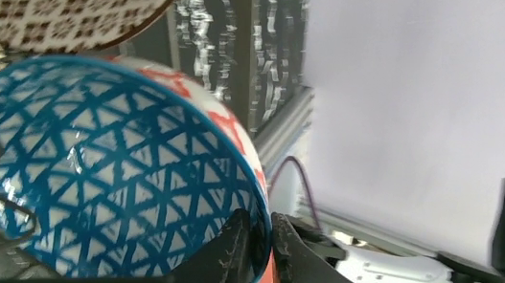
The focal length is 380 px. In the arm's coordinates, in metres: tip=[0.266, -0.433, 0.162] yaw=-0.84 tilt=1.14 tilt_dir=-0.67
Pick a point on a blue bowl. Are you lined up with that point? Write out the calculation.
Blue bowl: at (129, 178)
Going straight down, the gripper lands at: (144, 172)
Offset right in the image ≈ -0.003 m
Offset up in the image ≈ -0.004 m
Image right, in the arm's axes = (cos(yaw), sin(yaw)) = (cos(-0.84), sin(-0.84)) = (0.667, -0.745)
Image up, in the arm's axes = (-sin(yaw), cos(yaw)) = (0.745, 0.667)
Move = offset right × image right + offset up × image up = -0.003 × (0.667, -0.745) + (-0.004) × (0.745, 0.667) = (-0.005, 0.000) m
New position = tip + move = (0.266, -0.433) + (-0.005, 0.000) = (0.261, -0.433) m
Length of the move = √((-0.005)² + 0.000²) = 0.005 m
Lined up (within 0.02 m)? 0.005 < 0.02, so yes
